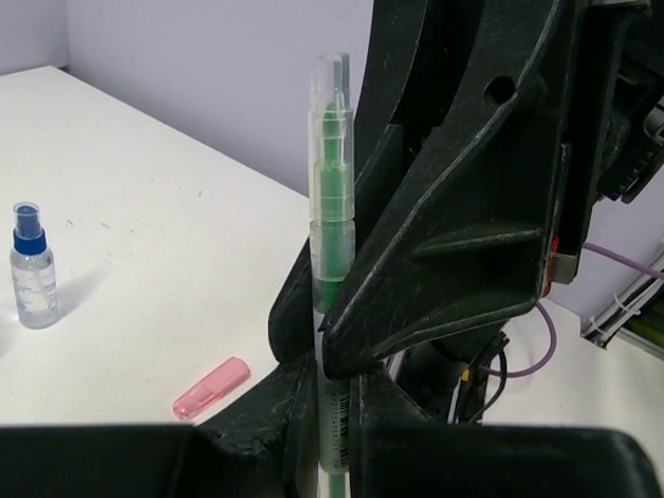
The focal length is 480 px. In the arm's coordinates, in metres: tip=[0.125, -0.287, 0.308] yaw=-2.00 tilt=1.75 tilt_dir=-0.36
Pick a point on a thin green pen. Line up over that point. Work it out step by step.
Thin green pen: at (332, 228)
Spot straight below the gripper: (338, 349)
Error right in the image ≈ -0.018 m
Error up in the image ≈ -0.016 m, after correcting for the viewing angle (in raw pixels, the point is above the landing spot)
Image right, in the arm's axes = (cos(yaw), sin(yaw)) = (cos(-2.00), sin(-2.00)) = (-0.416, -0.909)
Image up, in the arm's axes = (-sin(yaw), cos(yaw)) = (0.909, -0.416)
Move = error right × image right + error up × image up = -0.018 × (-0.416, -0.909) + (-0.016) × (0.909, -0.416) = (-0.007, 0.023) m
Goal = tip + move = (0.125, -0.287) + (-0.007, 0.023) = (0.118, -0.264) m
Distance to move = √((-0.007)² + 0.023²) = 0.024 m
Already lined up (within 0.02 m)? 0.024 ≥ 0.02, so no
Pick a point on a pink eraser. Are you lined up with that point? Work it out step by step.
Pink eraser: at (232, 374)
Spot straight below the gripper: (338, 349)
Error right in the image ≈ -0.024 m
Error up in the image ≈ 0.208 m, after correcting for the viewing angle (in raw pixels, the point is below the landing spot)
Image right, in the arm's axes = (cos(yaw), sin(yaw)) = (cos(-2.00), sin(-2.00)) = (-0.416, -0.909)
Image up, in the arm's axes = (-sin(yaw), cos(yaw)) = (0.909, -0.416)
Move = error right × image right + error up × image up = -0.024 × (-0.416, -0.909) + 0.208 × (0.909, -0.416) = (0.199, -0.065) m
Goal = tip + move = (0.125, -0.287) + (0.199, -0.065) = (0.324, -0.352) m
Distance to move = √(0.199² + (-0.065)²) = 0.209 m
Lined up (within 0.02 m)? 0.209 ≥ 0.02, so no
